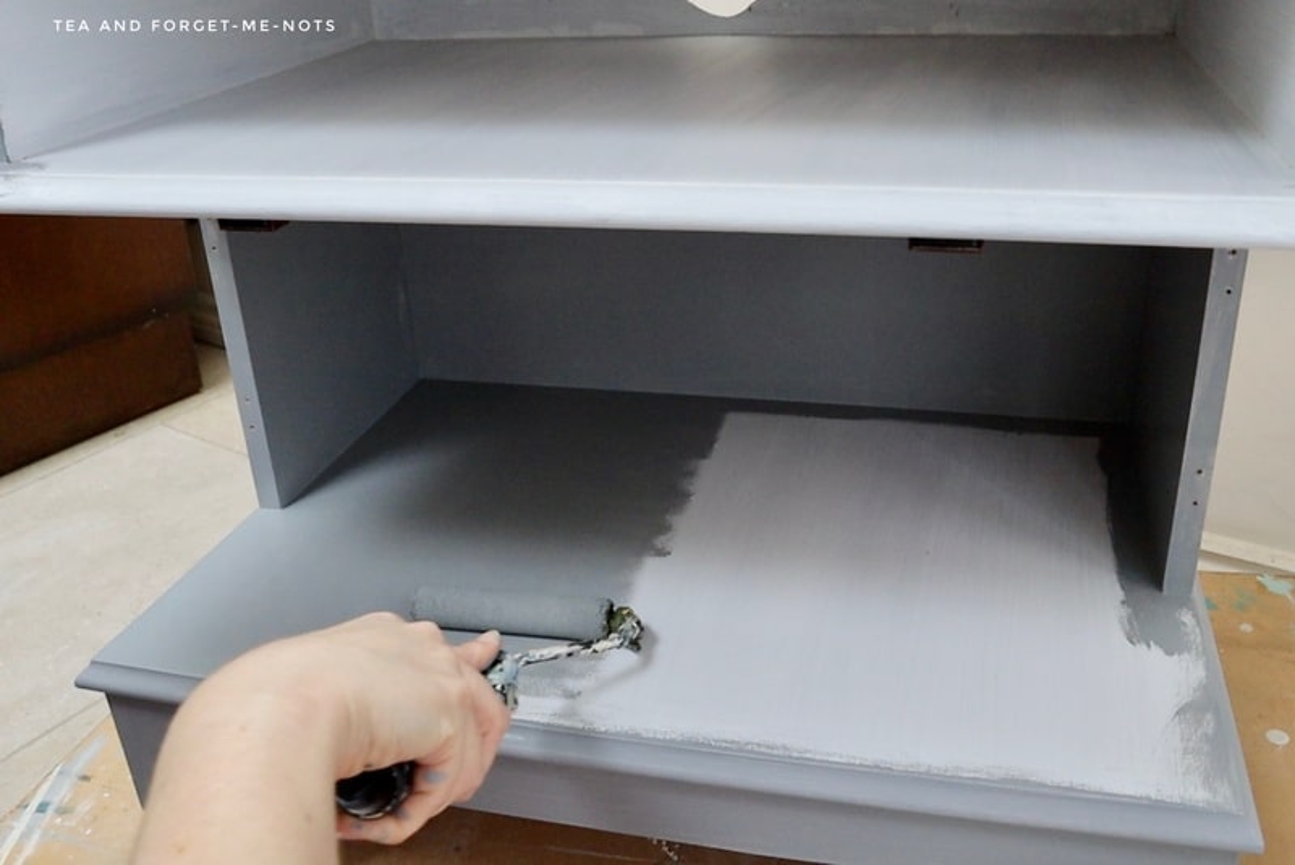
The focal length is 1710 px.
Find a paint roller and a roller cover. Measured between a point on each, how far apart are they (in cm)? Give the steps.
Paint roller: at (507, 666), depth ≈ 86.4 cm
Roller cover: at (513, 613), depth ≈ 93.5 cm
Difference across the image ≈ 2.0 cm
Depth difference = 93.5 - 86.4 = 7.1 cm
Distance = sqrt(difference across the image^2 + depth difference^2) = sqrt(2.0^2 + 7.1^2) = 7.4 cm
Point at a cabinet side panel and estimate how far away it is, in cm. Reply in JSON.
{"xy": [1185, 399], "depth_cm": 89.6}
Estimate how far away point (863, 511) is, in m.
1.044
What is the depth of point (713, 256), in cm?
116.5
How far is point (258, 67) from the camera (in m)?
1.060
